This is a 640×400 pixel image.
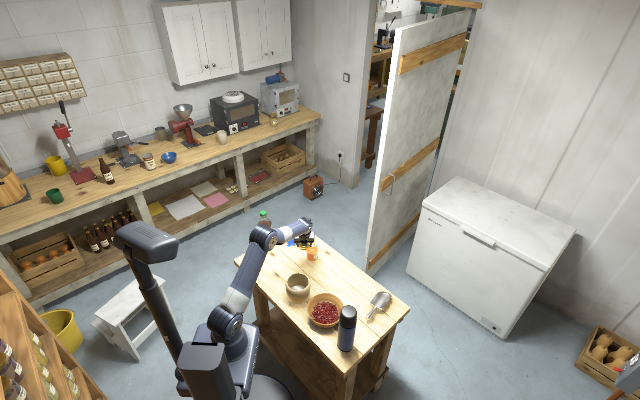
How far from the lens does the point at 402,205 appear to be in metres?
2.84

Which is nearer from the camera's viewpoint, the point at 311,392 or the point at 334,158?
the point at 311,392

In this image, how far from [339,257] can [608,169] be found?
1.79 meters

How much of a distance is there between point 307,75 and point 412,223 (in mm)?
2024

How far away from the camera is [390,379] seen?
231.1cm

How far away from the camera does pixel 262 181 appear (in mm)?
3803

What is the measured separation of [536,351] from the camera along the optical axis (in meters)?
2.49

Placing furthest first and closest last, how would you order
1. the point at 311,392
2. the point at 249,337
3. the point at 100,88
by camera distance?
the point at 100,88
the point at 311,392
the point at 249,337

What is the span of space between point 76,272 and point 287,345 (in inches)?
72.79

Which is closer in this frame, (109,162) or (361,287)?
(361,287)

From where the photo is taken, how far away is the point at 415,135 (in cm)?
242.3

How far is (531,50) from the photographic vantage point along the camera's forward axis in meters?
2.17

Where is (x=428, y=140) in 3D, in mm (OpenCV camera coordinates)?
(860, -472, 2674)

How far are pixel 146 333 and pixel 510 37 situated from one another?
125.06 inches

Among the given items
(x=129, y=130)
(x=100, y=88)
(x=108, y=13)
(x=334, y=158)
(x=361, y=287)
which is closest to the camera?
(x=361, y=287)

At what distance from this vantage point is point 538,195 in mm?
2506

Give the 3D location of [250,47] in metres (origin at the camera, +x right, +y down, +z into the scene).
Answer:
(-0.665, -1.459, 3.227)

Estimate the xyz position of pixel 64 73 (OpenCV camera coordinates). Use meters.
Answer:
(-1.806, -0.894, 2.384)

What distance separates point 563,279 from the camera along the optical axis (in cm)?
262.5

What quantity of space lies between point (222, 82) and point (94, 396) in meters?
2.78

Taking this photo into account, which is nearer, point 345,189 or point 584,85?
point 584,85

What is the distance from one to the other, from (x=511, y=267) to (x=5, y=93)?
3.52 meters

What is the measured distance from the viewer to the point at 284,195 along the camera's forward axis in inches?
156.24
